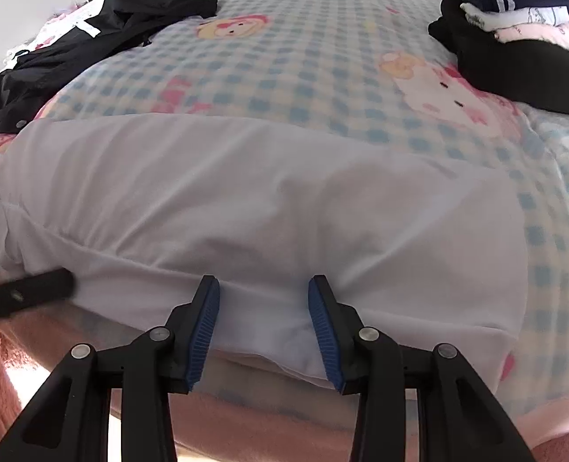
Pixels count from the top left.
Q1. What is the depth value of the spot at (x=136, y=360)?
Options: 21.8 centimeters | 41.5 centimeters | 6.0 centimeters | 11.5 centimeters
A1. 6.0 centimeters

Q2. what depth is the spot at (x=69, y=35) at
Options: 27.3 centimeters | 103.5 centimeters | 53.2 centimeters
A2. 27.3 centimeters

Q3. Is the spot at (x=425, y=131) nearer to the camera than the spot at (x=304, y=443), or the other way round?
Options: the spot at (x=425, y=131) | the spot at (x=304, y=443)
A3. the spot at (x=304, y=443)

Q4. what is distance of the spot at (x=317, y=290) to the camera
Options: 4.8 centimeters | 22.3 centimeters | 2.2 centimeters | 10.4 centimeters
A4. 10.4 centimeters

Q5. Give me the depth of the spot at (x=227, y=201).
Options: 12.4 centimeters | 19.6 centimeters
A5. 12.4 centimeters

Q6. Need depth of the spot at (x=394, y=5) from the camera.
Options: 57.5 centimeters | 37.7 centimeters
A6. 37.7 centimeters

